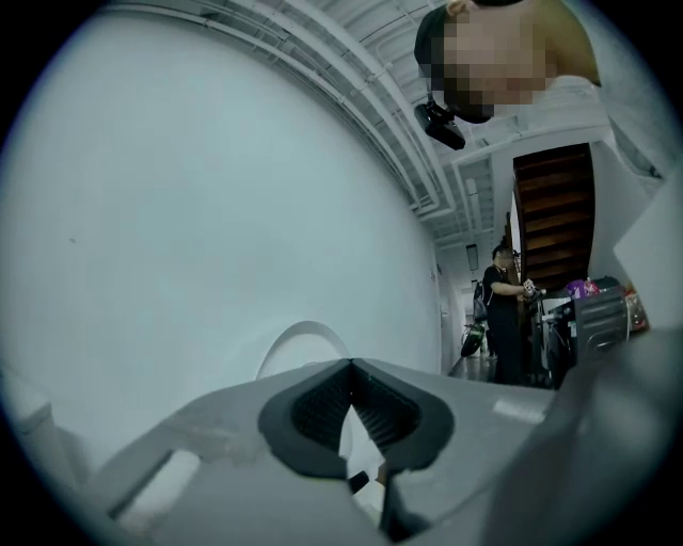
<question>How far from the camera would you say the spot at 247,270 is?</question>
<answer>About 41 cm</answer>
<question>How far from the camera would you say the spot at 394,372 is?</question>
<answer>About 8 cm</answer>
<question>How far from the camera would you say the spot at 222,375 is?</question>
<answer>About 30 cm</answer>
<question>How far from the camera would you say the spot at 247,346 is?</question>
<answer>About 37 cm</answer>
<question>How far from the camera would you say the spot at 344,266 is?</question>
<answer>About 73 cm</answer>
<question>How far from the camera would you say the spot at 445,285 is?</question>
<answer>About 267 cm</answer>
